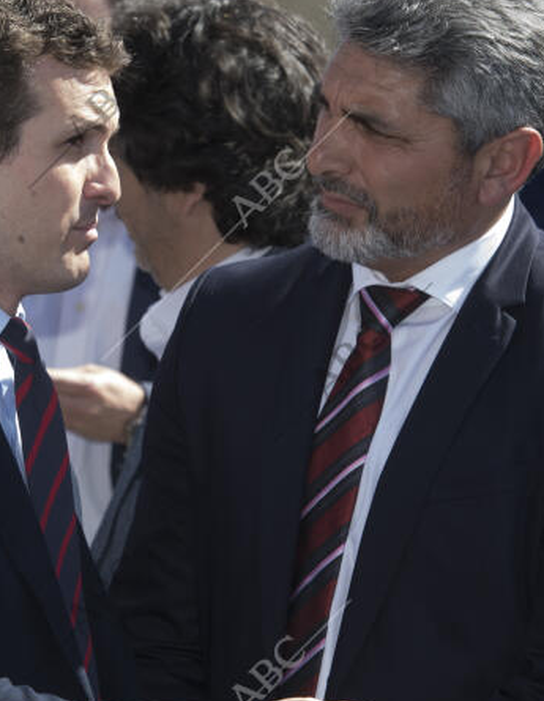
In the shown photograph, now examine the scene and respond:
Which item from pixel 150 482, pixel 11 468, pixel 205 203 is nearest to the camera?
pixel 11 468

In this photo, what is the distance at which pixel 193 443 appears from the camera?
640 cm

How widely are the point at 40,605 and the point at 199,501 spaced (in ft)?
3.18

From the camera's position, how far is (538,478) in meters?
5.80

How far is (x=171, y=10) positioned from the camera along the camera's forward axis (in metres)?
7.86

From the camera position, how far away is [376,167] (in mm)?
6275

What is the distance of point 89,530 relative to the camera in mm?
8376

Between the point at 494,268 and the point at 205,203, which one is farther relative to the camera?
the point at 205,203

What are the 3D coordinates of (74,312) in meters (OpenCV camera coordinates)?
(-0.45, -0.09, 9.22)

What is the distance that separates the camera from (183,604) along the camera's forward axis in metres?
6.43

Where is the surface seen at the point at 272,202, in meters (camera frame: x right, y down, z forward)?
(0.00, -0.28, 7.66)

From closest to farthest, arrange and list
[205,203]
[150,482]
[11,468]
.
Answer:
[11,468]
[150,482]
[205,203]

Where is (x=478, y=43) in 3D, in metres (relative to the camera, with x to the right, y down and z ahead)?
(0.31, -0.46, 6.10)

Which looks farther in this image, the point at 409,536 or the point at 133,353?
the point at 133,353

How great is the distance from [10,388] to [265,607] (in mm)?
571

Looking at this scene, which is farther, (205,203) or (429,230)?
(205,203)

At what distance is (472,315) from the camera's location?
6.02 meters

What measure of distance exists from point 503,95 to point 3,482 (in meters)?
1.18

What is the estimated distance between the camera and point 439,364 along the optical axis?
5976mm

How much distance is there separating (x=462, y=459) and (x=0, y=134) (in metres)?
0.83

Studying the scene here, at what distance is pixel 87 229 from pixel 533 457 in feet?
2.44

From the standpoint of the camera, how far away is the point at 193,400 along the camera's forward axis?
6416 mm

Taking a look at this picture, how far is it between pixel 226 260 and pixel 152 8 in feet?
1.84
